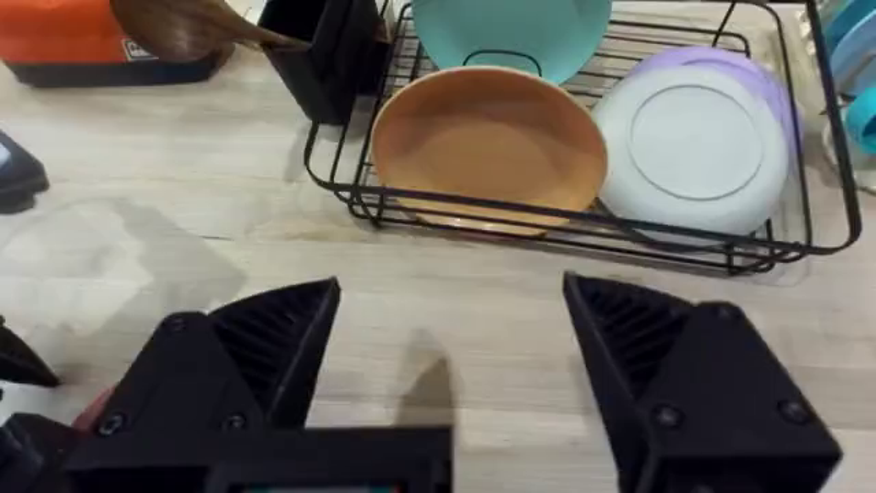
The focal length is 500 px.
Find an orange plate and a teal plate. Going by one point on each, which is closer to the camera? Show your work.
Orange plate: pixel (487, 144), depth: about 38.7 cm
Teal plate: pixel (509, 32), depth: about 48.2 cm
Comparison: 38.7 < 48.2
Answer: orange plate
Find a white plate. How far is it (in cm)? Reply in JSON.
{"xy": [700, 140], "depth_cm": 42.8}
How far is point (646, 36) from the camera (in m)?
0.557
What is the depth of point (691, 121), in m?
0.433
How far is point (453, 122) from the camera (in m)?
0.374
